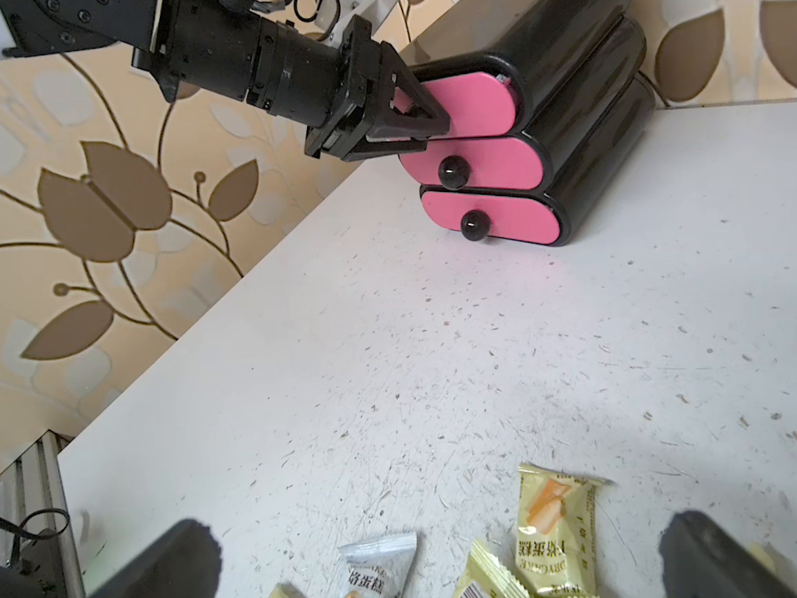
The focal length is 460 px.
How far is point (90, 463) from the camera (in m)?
0.561
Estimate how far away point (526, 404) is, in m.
0.347
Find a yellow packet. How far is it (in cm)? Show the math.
Pixel: (555, 520)
Endpoints: (517, 536), (595, 538)
Size in pixels = √((595 - 517)² + (538 - 536)²) = 78 px
Actual size ≈ 4.3 cm
Distance = focal length × actual size / size in pixels = 460 × 4.3 / 78 = 25.4 cm
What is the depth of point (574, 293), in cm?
40.0
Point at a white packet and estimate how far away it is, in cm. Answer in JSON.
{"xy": [375, 563], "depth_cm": 30.8}
